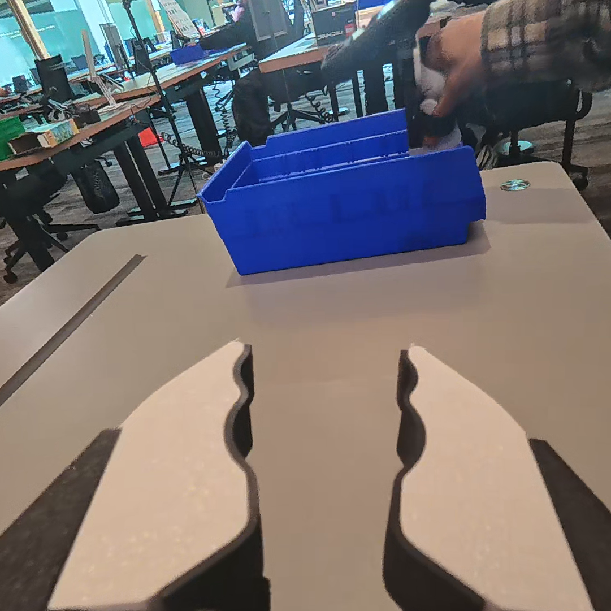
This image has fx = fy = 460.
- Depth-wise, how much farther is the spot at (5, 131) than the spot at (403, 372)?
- 82.3 inches
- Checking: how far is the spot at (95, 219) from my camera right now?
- 154.2 inches
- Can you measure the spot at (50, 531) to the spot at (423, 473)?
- 2.5 inches
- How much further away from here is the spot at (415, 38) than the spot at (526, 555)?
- 17.6 inches
